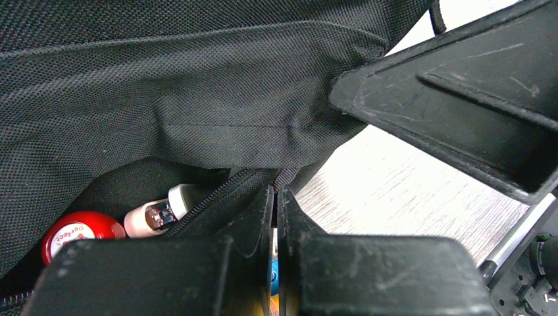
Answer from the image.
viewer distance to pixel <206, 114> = 5.9 in.
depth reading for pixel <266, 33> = 5.1 in.
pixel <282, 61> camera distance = 5.6 in.
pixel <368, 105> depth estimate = 4.7 in.
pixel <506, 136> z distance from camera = 4.0 in.
